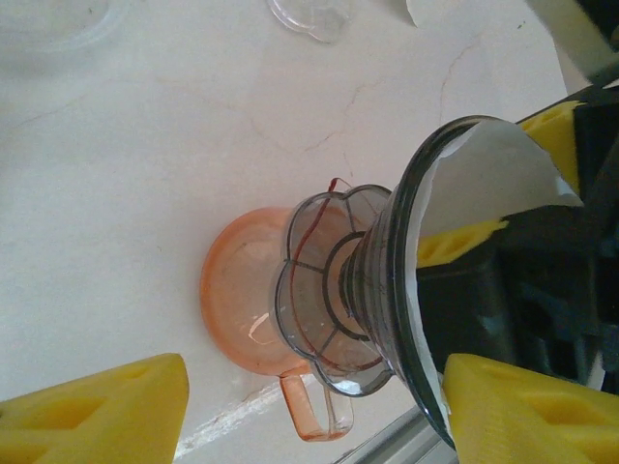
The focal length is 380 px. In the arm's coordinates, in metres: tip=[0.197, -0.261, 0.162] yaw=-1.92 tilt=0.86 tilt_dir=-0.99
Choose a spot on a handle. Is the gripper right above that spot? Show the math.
Handle: at (308, 427)
Where the gripper would land: (169, 339)
Error right in the image ≈ 0.065 m
Error up in the image ≈ -0.048 m
Image right, in the arm's axes = (cos(yaw), sin(yaw)) = (cos(-1.92), sin(-1.92)) = (-0.342, -0.940)
Image up, in the arm's axes = (-sin(yaw), cos(yaw)) = (0.940, -0.342)
Move = error right × image right + error up × image up = 0.065 × (-0.342, -0.940) + (-0.048) × (0.940, -0.342) = (-0.067, -0.045) m
New position = tip + move = (0.197, -0.261) + (-0.067, -0.045) = (0.130, -0.306) m
Length of the move = √((-0.067)² + (-0.045)²) = 0.081 m
Lined up (within 0.02 m)? 0.081 ≥ 0.02, so no
